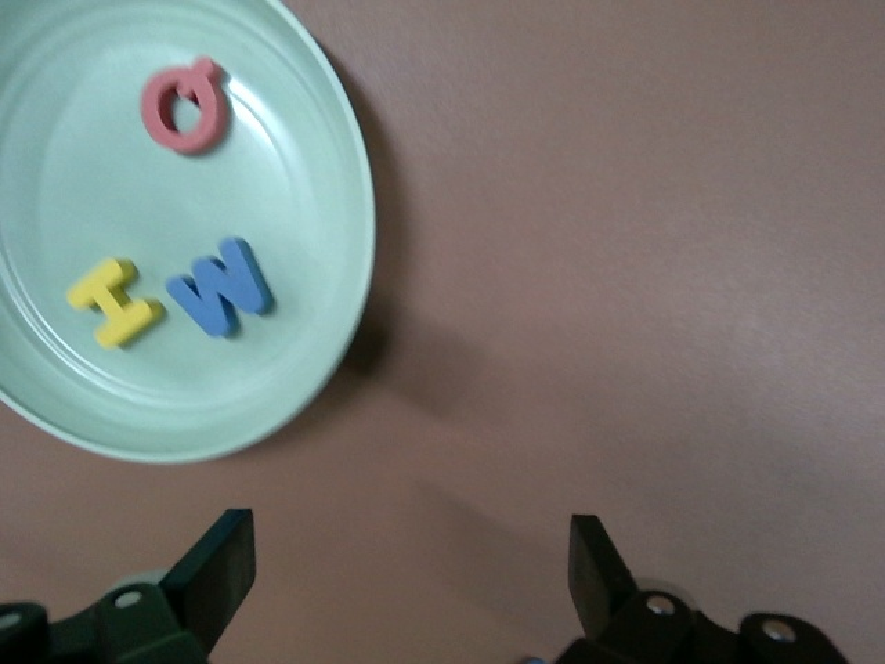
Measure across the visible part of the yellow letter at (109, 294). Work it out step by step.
Actual span ≈ 3.3 cm
Opposite edges: (91, 270), (138, 334)
Span in pixels = √((138 − 91)² + (334 − 270)²) = 79 px
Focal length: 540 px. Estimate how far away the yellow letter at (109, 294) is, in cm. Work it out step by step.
Distance from the camera = focal length × actual span ÷ span in pixels = 540 × 3.3 ÷ 79 = 22.6 cm
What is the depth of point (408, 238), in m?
0.220
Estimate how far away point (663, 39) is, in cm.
19.5
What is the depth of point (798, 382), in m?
0.215
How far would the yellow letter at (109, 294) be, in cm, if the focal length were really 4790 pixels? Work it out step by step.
Distance from the camera = focal length × actual span ÷ span in pixels = 4790 × 3.3 ÷ 79 = 200.1 cm
